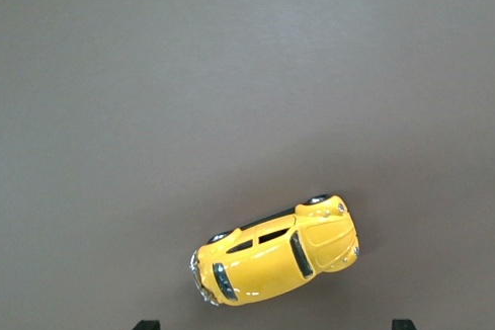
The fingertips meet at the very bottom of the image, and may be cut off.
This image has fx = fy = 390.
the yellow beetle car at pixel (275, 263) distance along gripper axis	0.070m
